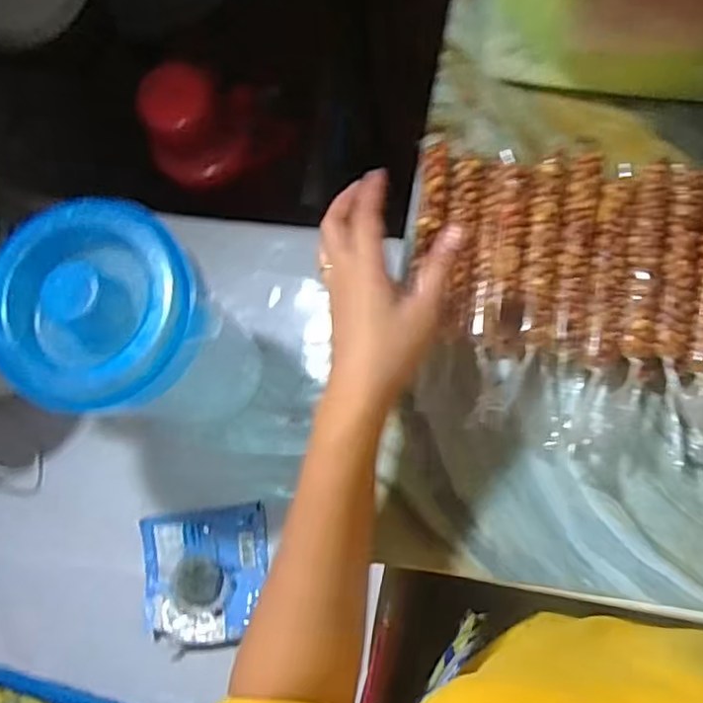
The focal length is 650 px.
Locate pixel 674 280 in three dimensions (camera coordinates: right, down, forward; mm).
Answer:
(229, -49, 442)

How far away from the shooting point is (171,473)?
74.2cm

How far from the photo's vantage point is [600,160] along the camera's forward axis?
0.476 m

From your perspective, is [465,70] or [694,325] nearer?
[694,325]

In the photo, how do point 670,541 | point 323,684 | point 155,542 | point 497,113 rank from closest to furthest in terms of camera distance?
point 323,684 < point 670,541 < point 497,113 < point 155,542

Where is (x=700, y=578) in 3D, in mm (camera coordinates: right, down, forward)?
(245, 159, 415)

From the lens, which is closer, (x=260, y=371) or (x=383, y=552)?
(x=383, y=552)

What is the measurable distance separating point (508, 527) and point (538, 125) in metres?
0.323

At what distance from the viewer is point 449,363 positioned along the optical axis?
481mm

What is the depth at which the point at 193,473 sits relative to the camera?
73.9 cm

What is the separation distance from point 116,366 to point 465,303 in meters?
0.274

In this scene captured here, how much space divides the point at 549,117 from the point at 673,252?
0.162 meters

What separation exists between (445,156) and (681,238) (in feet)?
0.619

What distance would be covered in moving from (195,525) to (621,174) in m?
0.531

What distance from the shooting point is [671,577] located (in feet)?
1.376

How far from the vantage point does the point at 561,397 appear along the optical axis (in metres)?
0.451

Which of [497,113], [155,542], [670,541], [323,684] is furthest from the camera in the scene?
[155,542]

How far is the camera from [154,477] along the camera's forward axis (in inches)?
29.24

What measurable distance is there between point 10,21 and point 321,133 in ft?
1.791

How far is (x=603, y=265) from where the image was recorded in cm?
45.4

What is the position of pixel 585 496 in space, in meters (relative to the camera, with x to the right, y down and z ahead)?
(0.172, 0.106, 0.449)

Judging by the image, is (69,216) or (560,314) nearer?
(560,314)

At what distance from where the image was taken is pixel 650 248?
1.484 feet
